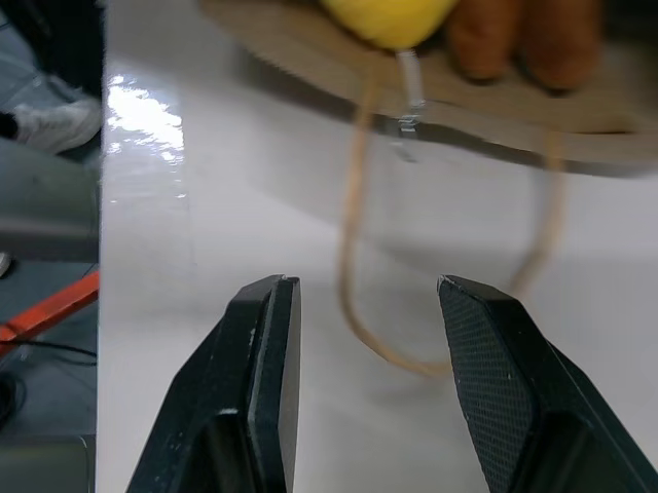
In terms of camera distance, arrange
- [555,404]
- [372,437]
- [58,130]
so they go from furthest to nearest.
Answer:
[58,130], [372,437], [555,404]

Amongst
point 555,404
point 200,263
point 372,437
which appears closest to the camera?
point 555,404

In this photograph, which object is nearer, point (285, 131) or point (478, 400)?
point (478, 400)

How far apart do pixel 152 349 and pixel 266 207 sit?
6.6 centimetres

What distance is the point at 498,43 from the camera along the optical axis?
15.1 cm

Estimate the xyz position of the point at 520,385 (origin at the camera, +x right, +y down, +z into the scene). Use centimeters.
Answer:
(3.1, 2.2, 6.3)

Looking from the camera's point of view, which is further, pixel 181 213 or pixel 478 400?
pixel 181 213

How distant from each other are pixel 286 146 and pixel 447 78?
0.072 m

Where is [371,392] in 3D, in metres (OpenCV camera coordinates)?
(0.014, 0.042, 0.114)

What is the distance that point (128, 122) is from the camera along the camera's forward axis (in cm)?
16.9

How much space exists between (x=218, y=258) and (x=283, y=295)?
76 mm

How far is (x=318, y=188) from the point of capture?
16.2cm

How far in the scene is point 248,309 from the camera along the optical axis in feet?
0.243

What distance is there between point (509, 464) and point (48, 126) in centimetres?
101.4

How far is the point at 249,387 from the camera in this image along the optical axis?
6.2 cm

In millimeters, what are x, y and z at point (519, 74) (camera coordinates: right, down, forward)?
(83, -73, 170)

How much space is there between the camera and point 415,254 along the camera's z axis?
15.3 centimetres

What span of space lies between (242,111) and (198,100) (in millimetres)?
20

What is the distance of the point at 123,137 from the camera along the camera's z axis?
0.166m

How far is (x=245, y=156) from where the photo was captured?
167 mm

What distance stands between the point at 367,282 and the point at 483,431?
7.5 centimetres

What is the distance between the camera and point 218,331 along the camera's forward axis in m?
0.071
